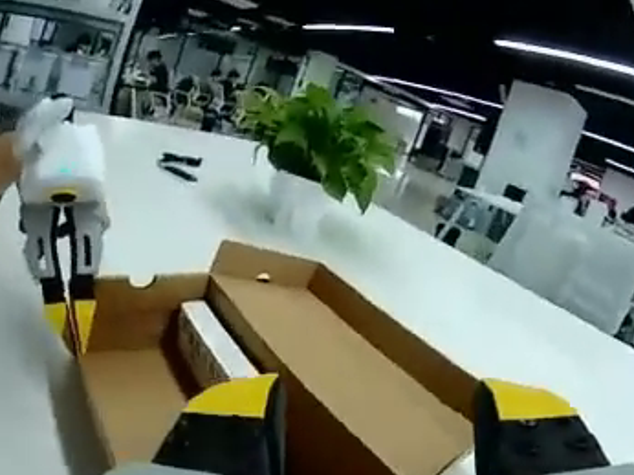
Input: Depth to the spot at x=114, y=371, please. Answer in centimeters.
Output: Maybe 33.0 centimeters.
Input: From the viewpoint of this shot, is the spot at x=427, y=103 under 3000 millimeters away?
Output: No
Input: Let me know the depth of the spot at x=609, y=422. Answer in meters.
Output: The depth is 0.423 meters.
